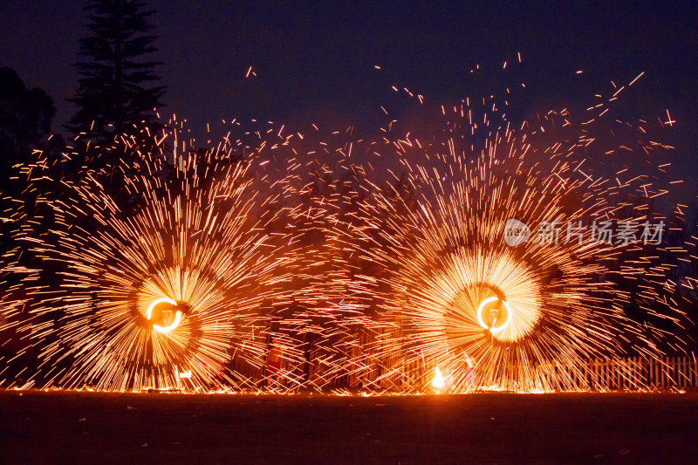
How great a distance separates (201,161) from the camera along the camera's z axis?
26.2 metres

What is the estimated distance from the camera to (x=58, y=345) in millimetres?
22719

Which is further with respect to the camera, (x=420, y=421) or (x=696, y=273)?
(x=696, y=273)

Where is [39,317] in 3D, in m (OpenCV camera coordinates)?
(-9.98, 2.73, 25.86)

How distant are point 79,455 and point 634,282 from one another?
22.1 m

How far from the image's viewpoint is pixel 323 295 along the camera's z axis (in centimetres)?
2272

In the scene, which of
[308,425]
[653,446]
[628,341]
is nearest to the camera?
[653,446]

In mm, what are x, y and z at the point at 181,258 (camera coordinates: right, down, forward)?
(-3583, 561, 17188)

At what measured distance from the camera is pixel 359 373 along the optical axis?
20.4 m

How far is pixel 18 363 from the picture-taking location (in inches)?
855

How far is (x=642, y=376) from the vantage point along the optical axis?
842 inches

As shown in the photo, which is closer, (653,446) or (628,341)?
(653,446)

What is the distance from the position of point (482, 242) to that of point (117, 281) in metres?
8.76

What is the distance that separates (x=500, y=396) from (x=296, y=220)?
52.3 feet

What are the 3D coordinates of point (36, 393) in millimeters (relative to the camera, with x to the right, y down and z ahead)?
(-5759, 2956, 14758)

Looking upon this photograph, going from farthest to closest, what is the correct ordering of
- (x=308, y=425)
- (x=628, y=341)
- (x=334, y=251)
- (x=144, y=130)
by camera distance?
(x=144, y=130) > (x=334, y=251) > (x=628, y=341) > (x=308, y=425)

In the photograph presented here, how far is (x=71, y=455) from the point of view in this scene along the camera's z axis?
21.8 feet

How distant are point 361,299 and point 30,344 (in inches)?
368

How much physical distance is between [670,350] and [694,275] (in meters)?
15.4

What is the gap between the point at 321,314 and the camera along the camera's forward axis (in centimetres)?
2100

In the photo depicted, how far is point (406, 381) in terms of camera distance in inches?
779

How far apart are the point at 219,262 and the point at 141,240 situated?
118 inches

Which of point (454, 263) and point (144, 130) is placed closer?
point (454, 263)
